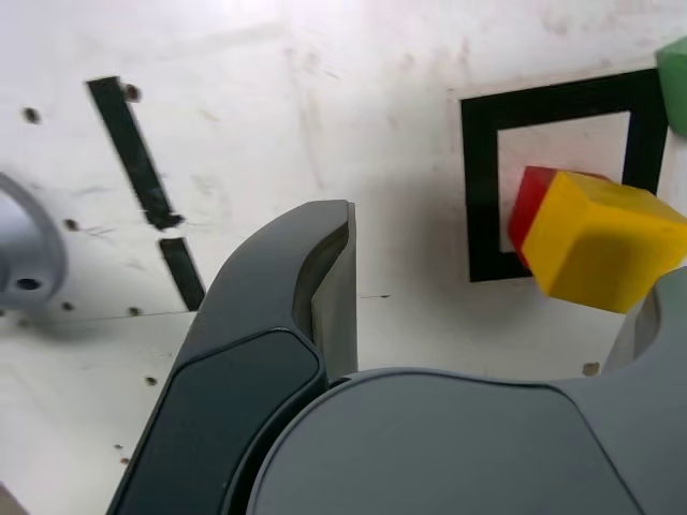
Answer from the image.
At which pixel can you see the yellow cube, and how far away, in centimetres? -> (601, 241), 14.8cm
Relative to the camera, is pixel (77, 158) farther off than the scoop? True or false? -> not in frame
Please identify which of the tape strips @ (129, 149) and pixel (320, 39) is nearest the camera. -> pixel (320, 39)
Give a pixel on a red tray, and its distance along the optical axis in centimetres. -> no red tray visible
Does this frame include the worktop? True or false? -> true
